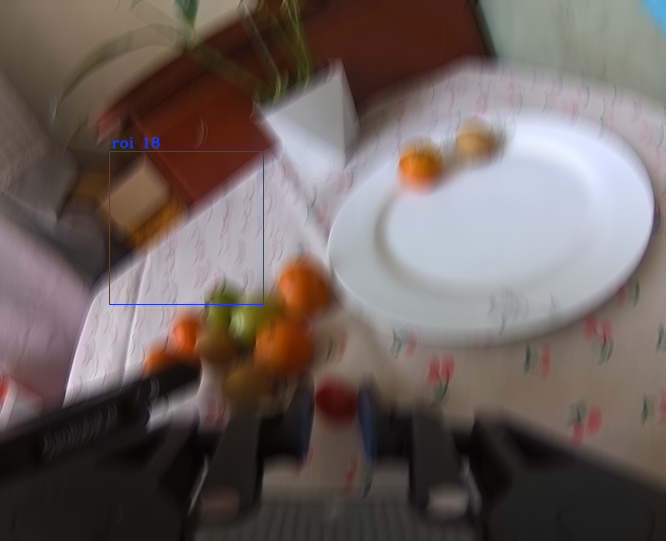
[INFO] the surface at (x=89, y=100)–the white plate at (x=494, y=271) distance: 83 cm
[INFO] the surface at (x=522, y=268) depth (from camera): 18 cm
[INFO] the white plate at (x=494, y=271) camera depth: 18 cm
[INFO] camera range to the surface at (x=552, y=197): 20 cm
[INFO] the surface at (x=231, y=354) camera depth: 22 cm
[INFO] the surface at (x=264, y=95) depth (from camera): 35 cm
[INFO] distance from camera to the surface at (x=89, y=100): 64 cm
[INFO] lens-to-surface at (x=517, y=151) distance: 24 cm
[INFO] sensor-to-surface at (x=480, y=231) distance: 21 cm
